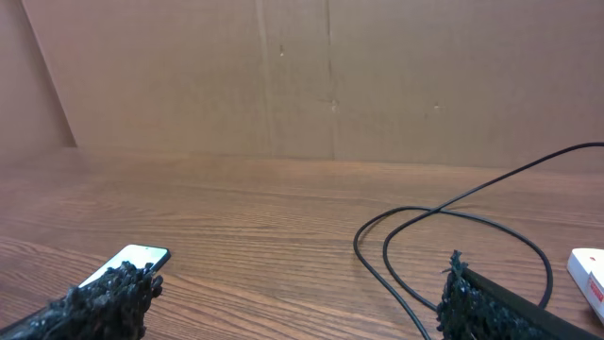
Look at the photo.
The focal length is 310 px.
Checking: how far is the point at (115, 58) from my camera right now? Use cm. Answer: About 75.9 centimeters from the camera.
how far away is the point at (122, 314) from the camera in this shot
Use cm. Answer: About 8.1 centimeters.
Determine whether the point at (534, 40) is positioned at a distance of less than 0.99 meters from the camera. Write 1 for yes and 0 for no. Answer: 1
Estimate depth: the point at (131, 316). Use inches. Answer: 3.4 inches.
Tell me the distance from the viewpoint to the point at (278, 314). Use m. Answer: 0.312 meters from the camera.
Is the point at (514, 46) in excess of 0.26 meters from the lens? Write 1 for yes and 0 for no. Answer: 1
